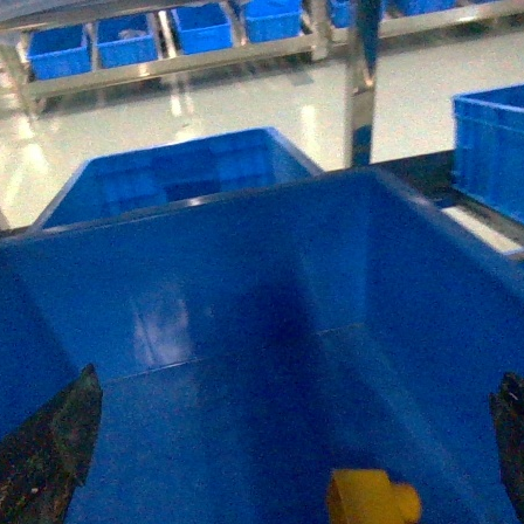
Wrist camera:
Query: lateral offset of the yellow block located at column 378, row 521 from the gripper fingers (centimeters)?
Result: Right 6.5cm.
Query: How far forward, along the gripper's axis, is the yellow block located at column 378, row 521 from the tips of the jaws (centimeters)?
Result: Roughly 9.1cm.
